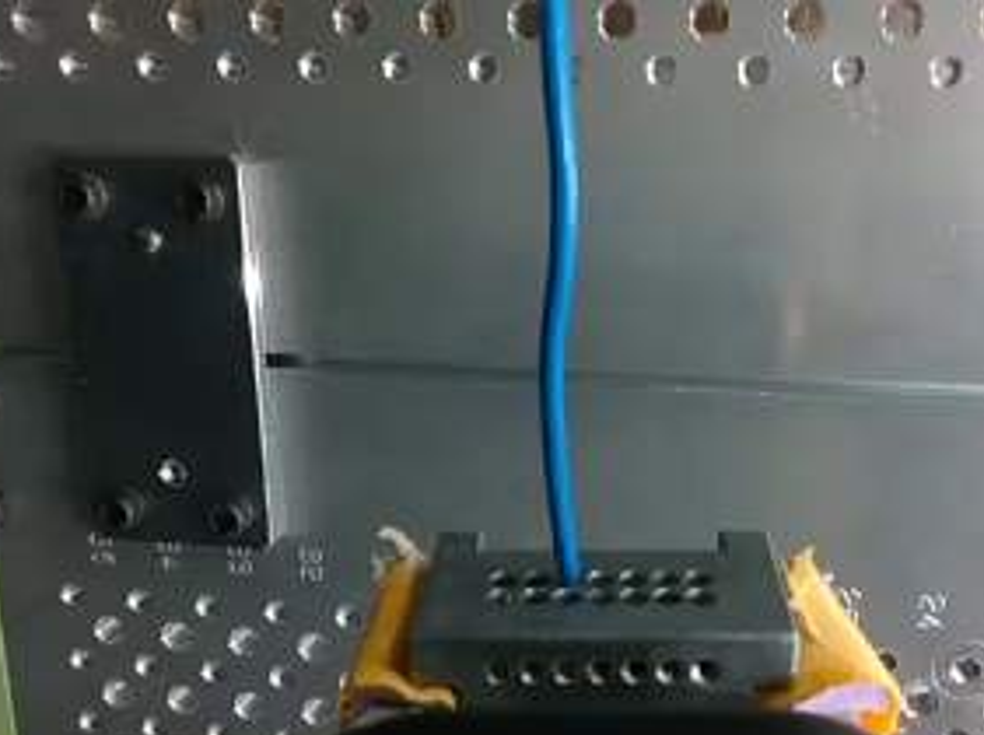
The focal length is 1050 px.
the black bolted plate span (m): 0.097
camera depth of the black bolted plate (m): 0.266
